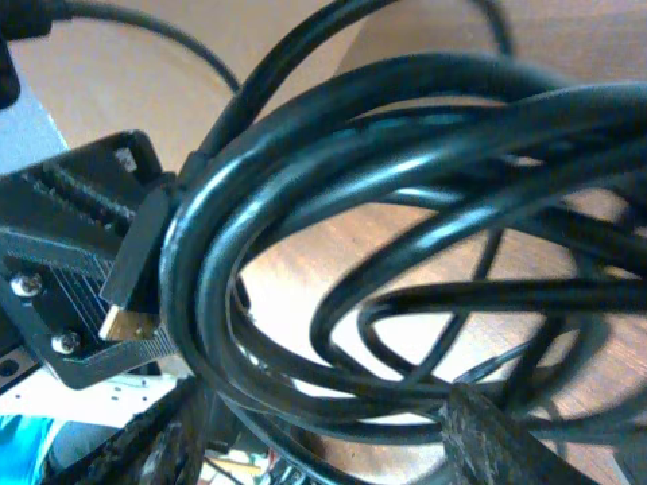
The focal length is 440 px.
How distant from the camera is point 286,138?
7.7 centimetres

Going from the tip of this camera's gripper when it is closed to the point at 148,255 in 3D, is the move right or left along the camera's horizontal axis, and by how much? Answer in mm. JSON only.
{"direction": "left", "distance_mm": 39}

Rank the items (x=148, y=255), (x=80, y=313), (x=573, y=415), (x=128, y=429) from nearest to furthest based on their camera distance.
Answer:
(x=128, y=429)
(x=148, y=255)
(x=80, y=313)
(x=573, y=415)

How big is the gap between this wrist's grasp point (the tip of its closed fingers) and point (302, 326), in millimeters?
583

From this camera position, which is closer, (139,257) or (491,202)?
(491,202)

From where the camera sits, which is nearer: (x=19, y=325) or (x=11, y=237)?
(x=11, y=237)

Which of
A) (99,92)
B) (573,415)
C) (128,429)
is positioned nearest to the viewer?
(128,429)

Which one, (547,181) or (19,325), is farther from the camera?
(19,325)

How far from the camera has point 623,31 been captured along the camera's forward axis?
432mm

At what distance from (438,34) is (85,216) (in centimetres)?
72.4

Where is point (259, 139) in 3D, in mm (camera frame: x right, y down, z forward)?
(-11, -18, 78)

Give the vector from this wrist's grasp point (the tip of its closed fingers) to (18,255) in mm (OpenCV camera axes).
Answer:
(-81, -31, 20)

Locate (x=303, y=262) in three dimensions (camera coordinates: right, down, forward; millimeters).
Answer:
(-33, 34, 752)

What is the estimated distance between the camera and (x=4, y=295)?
126mm

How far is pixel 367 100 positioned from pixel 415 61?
0.011 meters

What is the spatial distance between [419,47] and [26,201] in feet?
2.419

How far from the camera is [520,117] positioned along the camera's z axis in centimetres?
7.0

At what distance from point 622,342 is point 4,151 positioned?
1.274ft

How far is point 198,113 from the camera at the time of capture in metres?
0.921

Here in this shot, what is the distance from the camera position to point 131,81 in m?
0.852

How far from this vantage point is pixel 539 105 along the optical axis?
2.76 inches

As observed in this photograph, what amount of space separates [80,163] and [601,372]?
363mm

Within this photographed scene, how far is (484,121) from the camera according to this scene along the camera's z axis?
2.80 inches

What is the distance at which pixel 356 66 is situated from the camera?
0.913 metres

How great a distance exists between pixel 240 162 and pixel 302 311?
0.621 meters

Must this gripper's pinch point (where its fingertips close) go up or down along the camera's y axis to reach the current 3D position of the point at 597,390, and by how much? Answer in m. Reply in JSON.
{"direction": "down", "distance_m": 0.075}

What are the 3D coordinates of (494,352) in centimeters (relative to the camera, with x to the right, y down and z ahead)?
(15.8, 10.2, 40.2)
